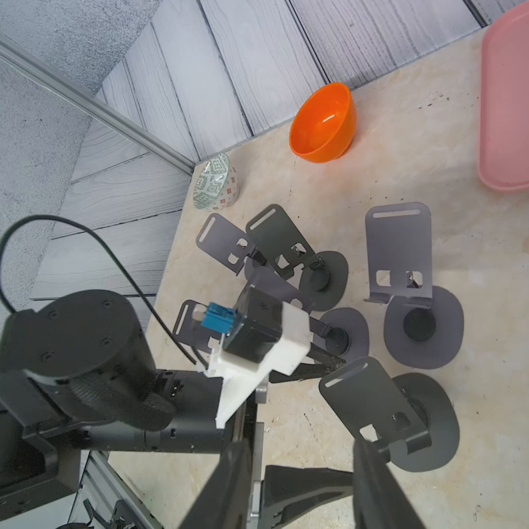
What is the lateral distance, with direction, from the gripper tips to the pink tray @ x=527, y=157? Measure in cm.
22.3 to the right
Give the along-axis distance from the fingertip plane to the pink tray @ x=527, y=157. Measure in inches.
10.2
